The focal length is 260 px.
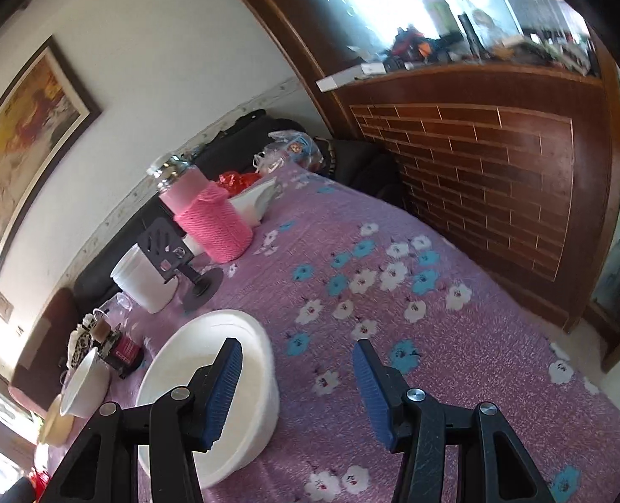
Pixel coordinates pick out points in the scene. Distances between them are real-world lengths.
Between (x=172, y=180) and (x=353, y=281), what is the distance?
0.885ft

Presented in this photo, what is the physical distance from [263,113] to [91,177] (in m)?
1.225

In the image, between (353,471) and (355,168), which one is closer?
(353,471)

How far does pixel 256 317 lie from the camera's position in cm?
26.4

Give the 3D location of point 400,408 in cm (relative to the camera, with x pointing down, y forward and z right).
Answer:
(4.6, 6.3, 2.8)

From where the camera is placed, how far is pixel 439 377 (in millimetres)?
133

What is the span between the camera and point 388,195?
109.8 cm

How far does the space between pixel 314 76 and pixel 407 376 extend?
1.597 meters

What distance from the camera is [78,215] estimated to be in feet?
4.090

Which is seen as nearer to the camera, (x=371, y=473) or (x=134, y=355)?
(x=371, y=473)

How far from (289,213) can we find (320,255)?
13.2 cm

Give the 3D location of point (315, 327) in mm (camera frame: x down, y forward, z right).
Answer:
(66, 219, 5)

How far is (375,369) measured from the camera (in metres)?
0.084

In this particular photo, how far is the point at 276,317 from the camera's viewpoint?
0.818ft

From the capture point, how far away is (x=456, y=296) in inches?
6.62

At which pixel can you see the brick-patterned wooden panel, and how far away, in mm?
[489, 168], 599 mm

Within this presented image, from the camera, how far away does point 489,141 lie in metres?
0.540

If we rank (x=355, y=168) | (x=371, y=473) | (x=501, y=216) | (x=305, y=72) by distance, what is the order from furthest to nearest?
(x=305, y=72) → (x=355, y=168) → (x=501, y=216) → (x=371, y=473)
